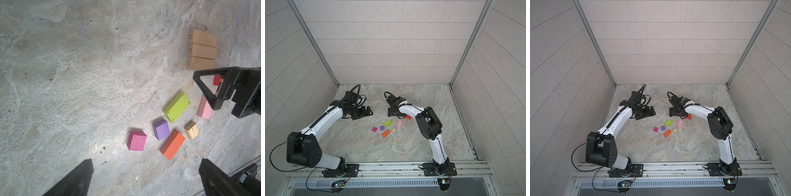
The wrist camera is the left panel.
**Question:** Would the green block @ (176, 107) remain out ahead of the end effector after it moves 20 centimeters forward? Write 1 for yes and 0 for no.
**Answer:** 0

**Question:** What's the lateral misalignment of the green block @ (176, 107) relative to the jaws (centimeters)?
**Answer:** right 6.7

